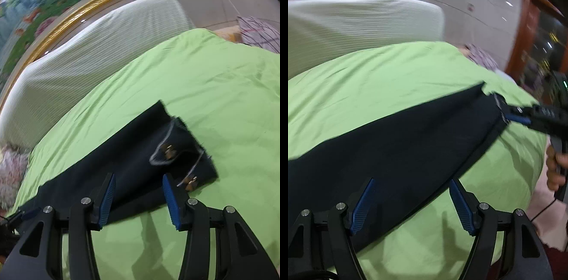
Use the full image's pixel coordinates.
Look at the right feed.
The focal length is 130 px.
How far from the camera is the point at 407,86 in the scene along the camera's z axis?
28.6cm

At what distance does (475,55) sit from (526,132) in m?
0.988

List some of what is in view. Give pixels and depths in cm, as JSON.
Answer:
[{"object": "green bedsheet", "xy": [363, 81], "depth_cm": 27.5}]

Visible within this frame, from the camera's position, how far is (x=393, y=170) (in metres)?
0.159

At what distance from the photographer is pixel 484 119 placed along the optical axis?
23.8 centimetres

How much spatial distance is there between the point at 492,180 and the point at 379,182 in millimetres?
171

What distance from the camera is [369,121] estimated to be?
0.216 meters

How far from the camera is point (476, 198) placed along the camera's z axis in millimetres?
84

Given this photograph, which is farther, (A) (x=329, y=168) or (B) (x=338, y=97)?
(B) (x=338, y=97)

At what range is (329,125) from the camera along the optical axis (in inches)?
7.66

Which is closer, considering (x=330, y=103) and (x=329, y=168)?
(x=329, y=168)

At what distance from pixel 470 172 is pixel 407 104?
16.9cm

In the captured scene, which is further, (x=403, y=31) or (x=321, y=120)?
(x=403, y=31)

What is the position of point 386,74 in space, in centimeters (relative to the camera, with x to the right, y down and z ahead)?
(-10.2, -17.2, 30.3)

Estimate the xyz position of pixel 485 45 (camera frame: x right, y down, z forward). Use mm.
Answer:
(704, -1087, 1149)

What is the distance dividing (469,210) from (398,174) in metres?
0.105

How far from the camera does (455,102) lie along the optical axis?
0.245m

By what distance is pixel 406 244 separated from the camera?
11.6 centimetres
